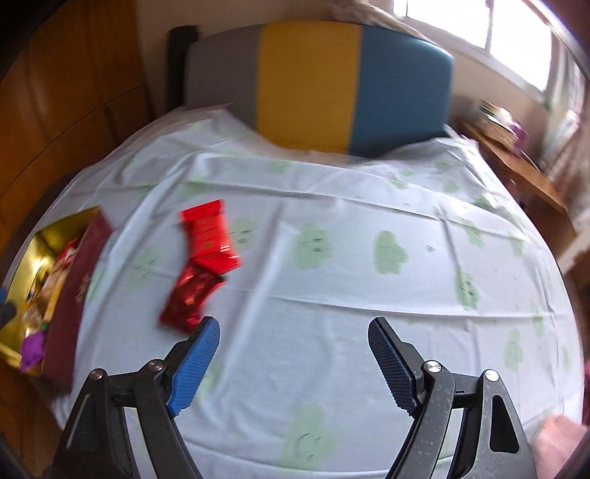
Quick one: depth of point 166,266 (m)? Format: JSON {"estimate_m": 0.245}
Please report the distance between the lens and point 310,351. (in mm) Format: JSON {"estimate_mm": 196}
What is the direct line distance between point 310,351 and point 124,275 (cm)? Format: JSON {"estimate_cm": 24.6}
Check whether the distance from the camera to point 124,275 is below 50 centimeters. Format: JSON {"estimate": true}
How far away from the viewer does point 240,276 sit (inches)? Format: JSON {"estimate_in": 9.5}
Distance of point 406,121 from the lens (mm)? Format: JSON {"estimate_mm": 641}
